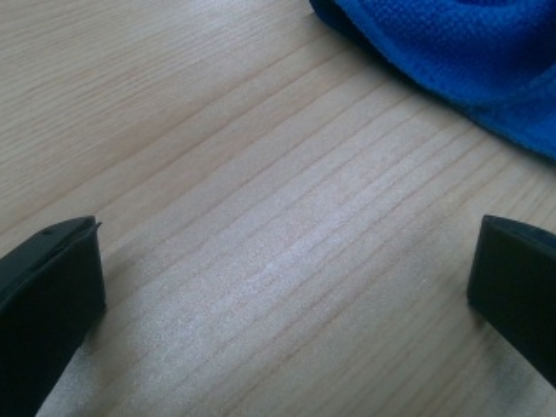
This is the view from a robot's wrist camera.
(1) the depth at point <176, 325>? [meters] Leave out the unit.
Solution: 0.091
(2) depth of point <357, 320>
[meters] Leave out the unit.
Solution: 0.096
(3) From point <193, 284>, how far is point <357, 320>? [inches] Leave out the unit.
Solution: 1.7
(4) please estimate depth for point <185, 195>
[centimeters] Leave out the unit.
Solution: 10.7
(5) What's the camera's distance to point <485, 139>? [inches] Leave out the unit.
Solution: 4.9
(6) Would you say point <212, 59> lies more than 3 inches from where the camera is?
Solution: Yep.
